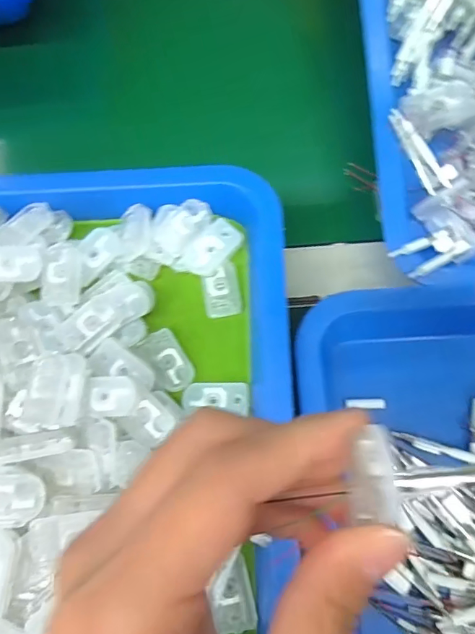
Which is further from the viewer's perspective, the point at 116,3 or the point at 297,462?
the point at 116,3

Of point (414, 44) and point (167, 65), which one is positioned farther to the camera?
point (167, 65)

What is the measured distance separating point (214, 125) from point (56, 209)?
296 millimetres

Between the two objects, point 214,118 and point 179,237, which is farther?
point 214,118

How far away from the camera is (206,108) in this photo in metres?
0.523

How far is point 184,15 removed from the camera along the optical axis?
0.482 m

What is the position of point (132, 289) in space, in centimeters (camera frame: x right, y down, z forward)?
(-6.2, -1.6, 27.2)

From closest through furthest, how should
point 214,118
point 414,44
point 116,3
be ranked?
point 414,44 < point 116,3 < point 214,118

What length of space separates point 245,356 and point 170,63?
37.2 cm

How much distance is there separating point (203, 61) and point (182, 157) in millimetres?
103

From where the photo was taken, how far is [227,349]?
27.8cm

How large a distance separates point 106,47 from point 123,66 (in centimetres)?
2.3

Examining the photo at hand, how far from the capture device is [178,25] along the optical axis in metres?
0.483

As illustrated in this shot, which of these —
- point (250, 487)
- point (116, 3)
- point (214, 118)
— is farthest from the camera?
point (214, 118)

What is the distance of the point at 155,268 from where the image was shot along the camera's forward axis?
11.53 inches

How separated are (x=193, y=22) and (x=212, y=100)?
0.253 feet

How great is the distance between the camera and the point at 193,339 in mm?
283

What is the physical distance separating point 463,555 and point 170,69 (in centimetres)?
50.1

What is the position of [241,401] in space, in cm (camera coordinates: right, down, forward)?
(0.2, 4.8, 26.5)

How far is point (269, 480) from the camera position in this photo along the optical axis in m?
0.102

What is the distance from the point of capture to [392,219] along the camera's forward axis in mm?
282

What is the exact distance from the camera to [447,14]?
306 millimetres

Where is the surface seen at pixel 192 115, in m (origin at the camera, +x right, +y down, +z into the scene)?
(-0.051, -0.225, 0.520)
